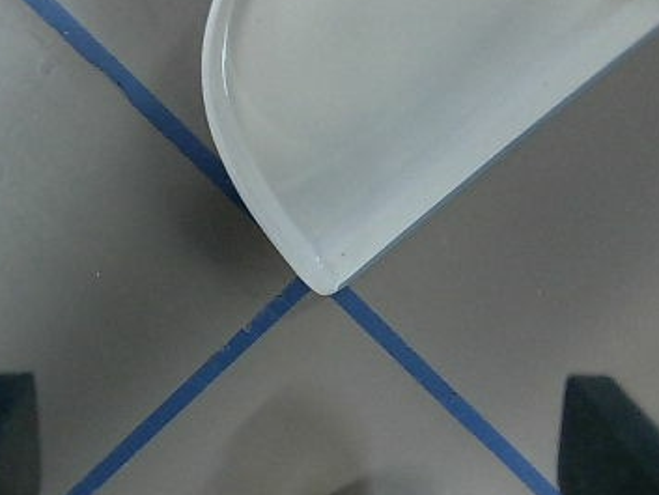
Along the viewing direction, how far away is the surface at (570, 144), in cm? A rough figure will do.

43 cm or so.

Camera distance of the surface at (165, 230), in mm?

It's about 393 mm away.

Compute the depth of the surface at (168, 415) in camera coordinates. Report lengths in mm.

415 mm from the camera.

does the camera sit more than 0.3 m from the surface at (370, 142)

yep

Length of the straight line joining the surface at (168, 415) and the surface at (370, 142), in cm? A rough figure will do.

Approximately 16 cm.

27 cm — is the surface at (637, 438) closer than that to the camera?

yep

